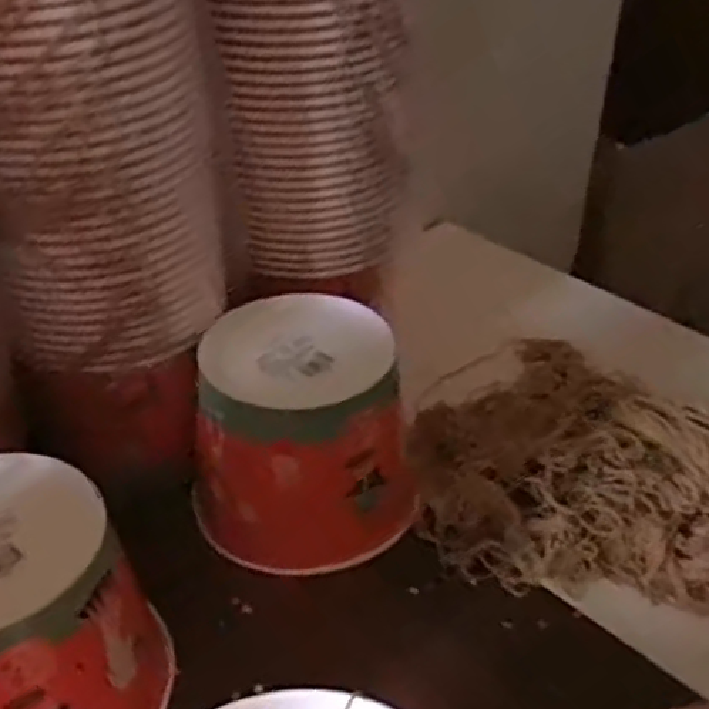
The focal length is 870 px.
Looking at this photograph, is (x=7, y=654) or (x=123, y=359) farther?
(x=123, y=359)

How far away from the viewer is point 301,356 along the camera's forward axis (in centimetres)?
58.0

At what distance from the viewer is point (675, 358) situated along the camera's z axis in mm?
922

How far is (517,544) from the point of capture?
592 mm

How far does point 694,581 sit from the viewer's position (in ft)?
1.890

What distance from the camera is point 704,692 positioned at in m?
0.540

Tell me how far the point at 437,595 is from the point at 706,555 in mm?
187

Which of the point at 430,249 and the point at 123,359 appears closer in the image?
the point at 123,359

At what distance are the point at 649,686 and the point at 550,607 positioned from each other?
0.078 metres

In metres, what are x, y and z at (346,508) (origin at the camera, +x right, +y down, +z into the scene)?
(-0.005, 0.103, 0.570)

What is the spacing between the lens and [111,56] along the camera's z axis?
1.518ft

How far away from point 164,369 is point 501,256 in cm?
54.8

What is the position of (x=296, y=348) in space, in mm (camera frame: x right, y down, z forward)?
(-39, -4, 585)

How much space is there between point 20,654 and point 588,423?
0.402 m

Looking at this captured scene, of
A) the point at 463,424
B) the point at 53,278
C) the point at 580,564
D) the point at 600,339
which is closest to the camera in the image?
the point at 53,278

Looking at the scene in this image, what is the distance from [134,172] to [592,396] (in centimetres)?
35.9

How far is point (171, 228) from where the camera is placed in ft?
1.772

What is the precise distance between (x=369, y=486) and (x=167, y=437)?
141 millimetres

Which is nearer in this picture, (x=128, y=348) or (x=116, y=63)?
(x=116, y=63)

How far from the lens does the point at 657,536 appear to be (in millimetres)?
580

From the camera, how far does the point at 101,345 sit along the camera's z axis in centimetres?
55.2

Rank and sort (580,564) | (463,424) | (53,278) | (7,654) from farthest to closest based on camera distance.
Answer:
(463,424) → (580,564) → (53,278) → (7,654)

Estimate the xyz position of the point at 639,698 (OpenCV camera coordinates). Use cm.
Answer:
(17.9, 21.5, 52.9)
